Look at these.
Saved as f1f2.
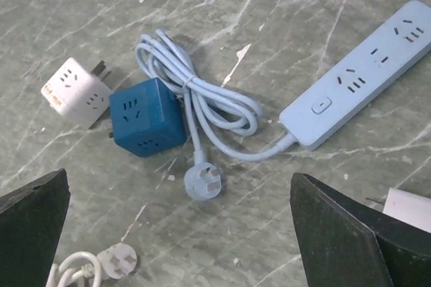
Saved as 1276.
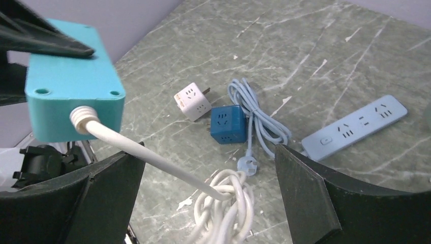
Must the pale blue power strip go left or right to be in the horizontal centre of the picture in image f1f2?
left
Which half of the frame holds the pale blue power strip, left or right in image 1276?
right
